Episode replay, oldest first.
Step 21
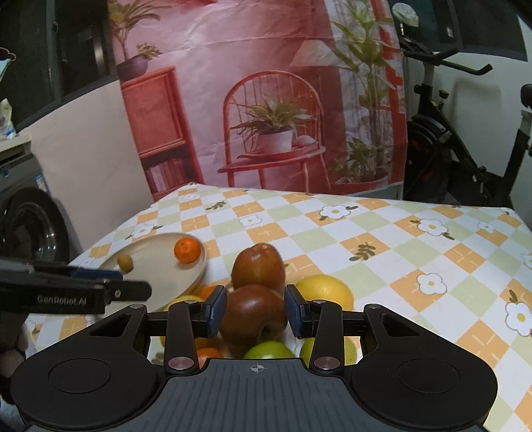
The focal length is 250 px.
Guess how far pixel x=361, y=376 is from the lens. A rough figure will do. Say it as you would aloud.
five centimetres
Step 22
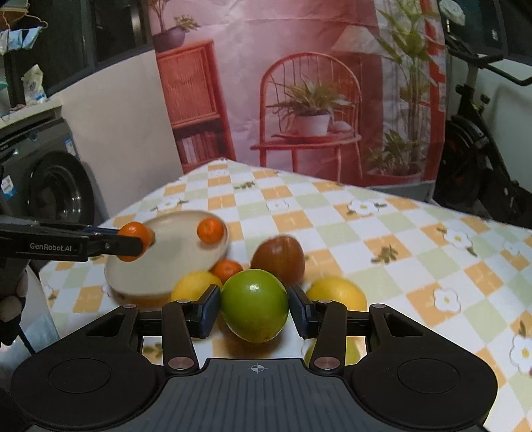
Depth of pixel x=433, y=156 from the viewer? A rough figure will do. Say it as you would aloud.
ninety-six centimetres
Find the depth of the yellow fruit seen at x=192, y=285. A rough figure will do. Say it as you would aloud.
twenty-three centimetres
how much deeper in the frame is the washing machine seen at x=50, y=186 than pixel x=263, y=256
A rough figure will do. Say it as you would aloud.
sixty-five centimetres
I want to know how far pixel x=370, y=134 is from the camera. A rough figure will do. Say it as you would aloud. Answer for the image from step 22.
ninety-one centimetres
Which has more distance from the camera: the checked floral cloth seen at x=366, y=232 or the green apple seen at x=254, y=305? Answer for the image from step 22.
the checked floral cloth
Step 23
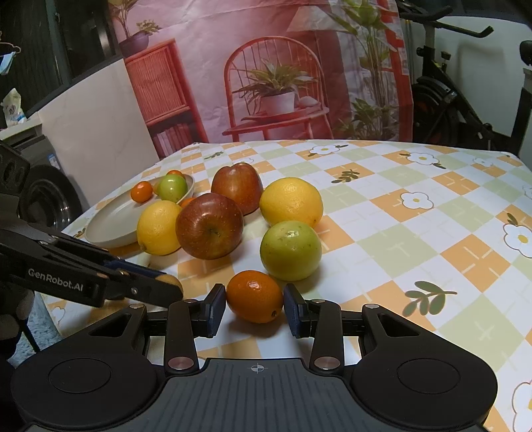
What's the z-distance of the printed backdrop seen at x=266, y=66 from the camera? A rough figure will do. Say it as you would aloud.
eighty centimetres
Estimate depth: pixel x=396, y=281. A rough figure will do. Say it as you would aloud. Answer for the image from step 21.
twenty-six centimetres
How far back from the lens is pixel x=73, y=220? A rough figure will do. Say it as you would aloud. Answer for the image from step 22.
ninety-nine centimetres
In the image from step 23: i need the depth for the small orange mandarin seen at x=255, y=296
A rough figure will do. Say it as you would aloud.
thirteen centimetres
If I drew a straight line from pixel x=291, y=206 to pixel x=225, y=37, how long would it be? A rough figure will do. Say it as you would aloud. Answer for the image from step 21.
seventy-one centimetres
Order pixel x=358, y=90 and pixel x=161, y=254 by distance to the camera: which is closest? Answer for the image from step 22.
pixel x=161, y=254
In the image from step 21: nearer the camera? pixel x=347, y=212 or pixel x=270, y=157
pixel x=347, y=212
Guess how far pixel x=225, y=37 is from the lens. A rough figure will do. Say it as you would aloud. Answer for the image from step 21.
sixty-nine centimetres
